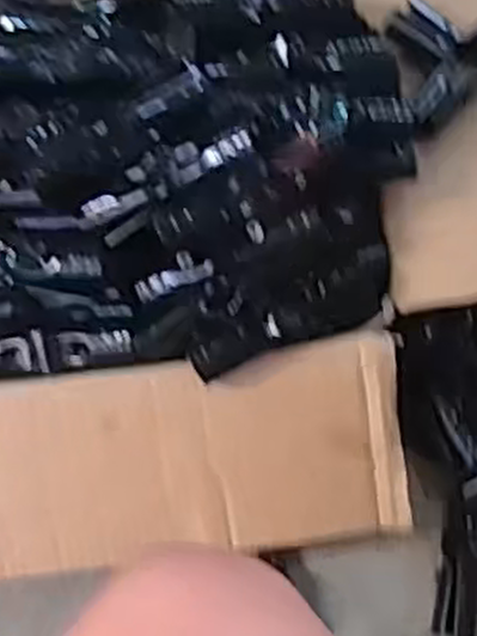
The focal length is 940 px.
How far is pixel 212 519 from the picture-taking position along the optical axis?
2.194 feet

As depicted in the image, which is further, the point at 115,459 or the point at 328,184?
the point at 115,459

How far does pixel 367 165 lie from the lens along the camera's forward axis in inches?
23.76

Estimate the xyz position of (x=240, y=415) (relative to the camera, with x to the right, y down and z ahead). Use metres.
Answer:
(0.002, 0.064, 0.648)

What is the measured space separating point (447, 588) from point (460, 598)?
0.037 ft

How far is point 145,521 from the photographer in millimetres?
672

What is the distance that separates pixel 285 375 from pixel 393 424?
3.23 inches

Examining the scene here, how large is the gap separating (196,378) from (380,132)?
0.669 ft

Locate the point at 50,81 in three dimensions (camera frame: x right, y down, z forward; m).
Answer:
(-0.129, -0.162, 0.637)

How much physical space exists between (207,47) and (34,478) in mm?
319

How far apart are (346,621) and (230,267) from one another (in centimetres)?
30.1

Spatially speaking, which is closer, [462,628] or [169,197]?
[169,197]

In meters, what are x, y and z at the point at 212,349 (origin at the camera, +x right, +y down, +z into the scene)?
(-0.017, 0.020, 0.628)

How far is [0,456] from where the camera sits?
0.67 meters

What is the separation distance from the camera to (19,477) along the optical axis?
26.38 inches

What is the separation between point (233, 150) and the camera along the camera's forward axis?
0.58 m

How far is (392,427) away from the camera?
0.65 metres

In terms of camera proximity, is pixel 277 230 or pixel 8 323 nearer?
pixel 277 230

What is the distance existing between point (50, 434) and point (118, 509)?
0.228 feet

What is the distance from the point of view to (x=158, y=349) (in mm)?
634

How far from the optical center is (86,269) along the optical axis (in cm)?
60.4
